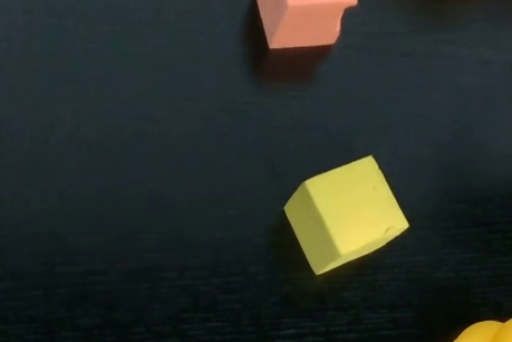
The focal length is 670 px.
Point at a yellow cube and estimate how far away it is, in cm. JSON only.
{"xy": [343, 214], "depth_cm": 29.1}
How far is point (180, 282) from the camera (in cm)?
29.8
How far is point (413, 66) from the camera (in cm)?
37.6
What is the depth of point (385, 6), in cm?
38.5
